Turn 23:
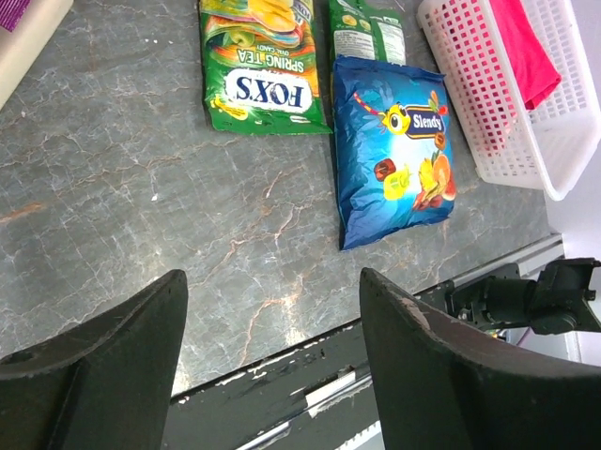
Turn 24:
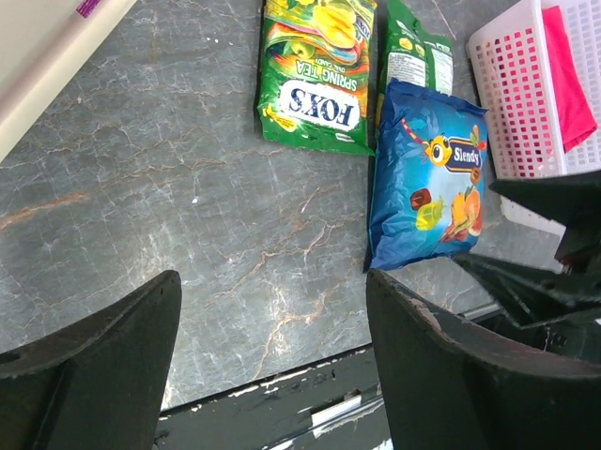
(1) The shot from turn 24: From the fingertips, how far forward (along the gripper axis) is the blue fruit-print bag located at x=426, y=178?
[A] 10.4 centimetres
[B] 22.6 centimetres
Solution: B
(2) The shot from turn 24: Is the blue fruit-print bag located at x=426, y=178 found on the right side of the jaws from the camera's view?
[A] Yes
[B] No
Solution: A
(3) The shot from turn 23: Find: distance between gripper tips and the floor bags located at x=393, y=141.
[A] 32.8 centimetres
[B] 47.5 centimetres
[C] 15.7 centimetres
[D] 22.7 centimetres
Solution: A
